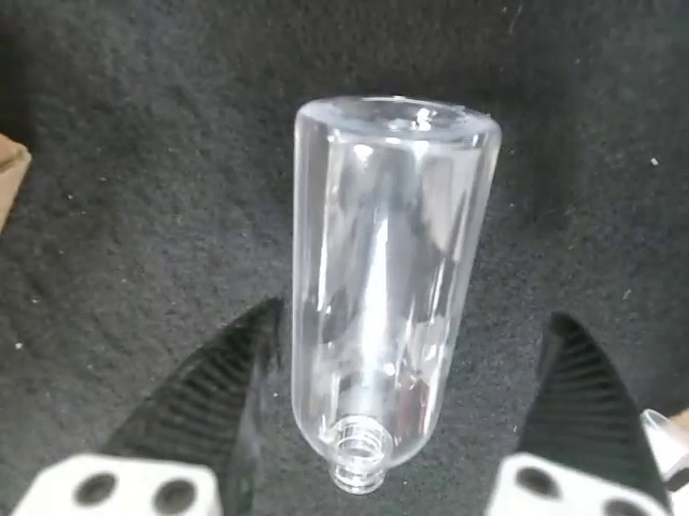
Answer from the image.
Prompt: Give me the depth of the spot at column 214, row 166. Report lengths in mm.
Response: 127 millimetres

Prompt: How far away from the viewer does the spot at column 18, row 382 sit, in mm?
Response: 169 millimetres

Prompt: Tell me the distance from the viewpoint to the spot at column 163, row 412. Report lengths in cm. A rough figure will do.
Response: 9 centimetres

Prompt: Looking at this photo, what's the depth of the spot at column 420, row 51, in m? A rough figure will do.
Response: 0.11 metres

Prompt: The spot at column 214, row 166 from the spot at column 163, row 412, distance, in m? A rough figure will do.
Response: 0.06 metres

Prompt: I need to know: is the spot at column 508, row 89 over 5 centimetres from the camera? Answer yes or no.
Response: Yes

